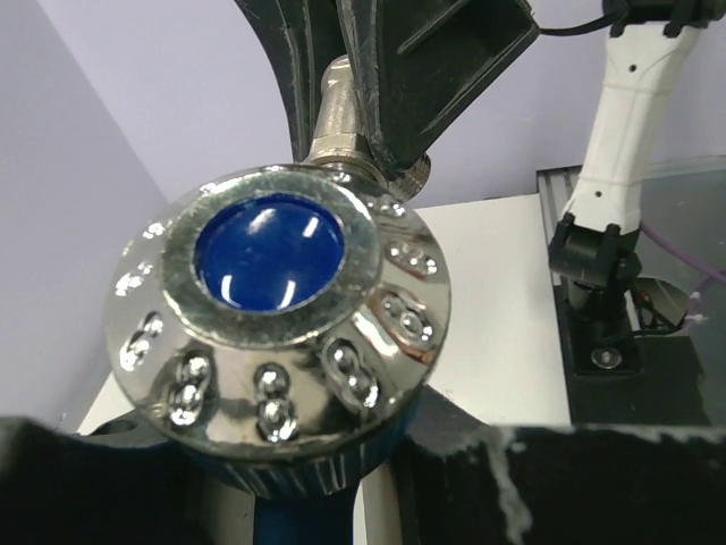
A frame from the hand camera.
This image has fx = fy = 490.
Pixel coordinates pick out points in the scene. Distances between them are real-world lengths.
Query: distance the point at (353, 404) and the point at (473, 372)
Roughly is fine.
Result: ~58cm
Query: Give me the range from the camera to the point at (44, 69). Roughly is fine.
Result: ~77cm
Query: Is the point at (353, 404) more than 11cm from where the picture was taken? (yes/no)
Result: no
